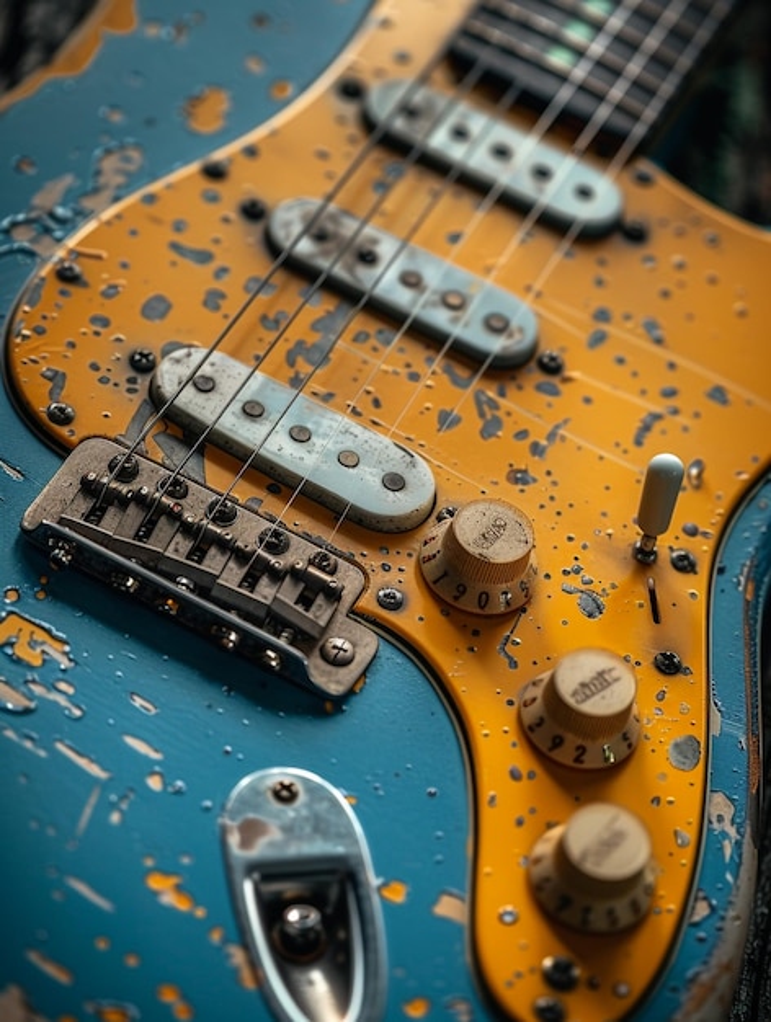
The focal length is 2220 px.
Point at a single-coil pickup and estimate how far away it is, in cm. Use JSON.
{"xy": [296, 439], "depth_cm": 49.4}
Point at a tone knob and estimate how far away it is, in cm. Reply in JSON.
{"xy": [595, 870], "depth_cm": 43.4}
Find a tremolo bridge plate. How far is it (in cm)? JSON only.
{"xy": [205, 564], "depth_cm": 47.2}
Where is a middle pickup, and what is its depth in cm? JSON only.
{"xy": [405, 281], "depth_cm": 52.9}
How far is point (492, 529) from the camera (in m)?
0.475
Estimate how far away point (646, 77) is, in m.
0.592
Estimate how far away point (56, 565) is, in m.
0.472
